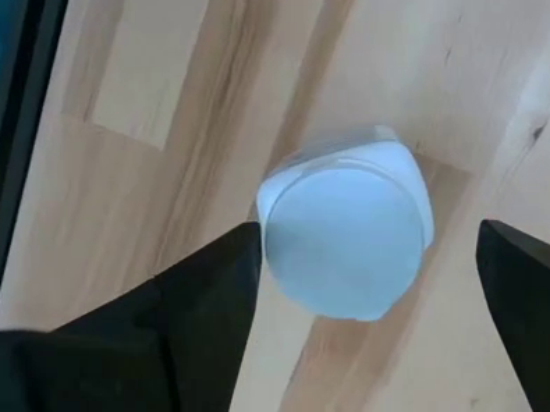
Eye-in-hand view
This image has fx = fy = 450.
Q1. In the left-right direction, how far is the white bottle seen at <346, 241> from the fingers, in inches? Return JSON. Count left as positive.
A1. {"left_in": 0.3}

